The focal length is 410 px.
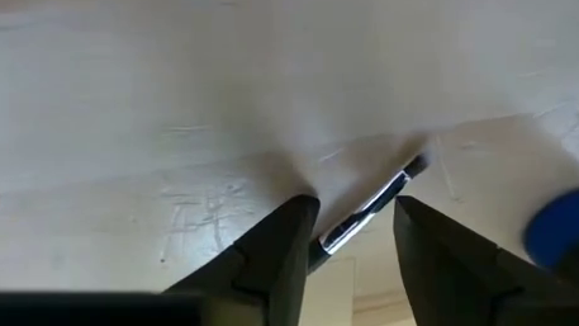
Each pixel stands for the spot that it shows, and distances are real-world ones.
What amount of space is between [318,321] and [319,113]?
0.076m

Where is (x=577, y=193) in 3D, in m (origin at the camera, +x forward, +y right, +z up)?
(0.119, 0.087, -0.009)

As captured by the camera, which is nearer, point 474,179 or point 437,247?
point 437,247

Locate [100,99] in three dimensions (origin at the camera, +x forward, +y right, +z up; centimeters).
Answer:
(7.6, -3.4, 1.2)

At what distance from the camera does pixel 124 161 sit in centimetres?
8.5

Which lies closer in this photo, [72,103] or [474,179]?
[72,103]

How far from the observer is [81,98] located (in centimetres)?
7.6

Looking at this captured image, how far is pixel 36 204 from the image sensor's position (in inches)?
3.41

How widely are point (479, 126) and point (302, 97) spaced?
45 mm

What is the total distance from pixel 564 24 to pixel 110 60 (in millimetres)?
90

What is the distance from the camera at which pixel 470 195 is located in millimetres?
110

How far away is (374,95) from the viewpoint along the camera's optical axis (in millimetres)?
85

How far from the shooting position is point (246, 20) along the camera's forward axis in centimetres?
7.1

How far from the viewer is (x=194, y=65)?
0.245 ft

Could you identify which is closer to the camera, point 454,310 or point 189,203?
point 454,310

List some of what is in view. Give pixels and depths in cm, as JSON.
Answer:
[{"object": "thin dark paintbrush", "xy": [373, 211], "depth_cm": 10.7}]

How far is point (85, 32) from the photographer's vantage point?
0.227ft
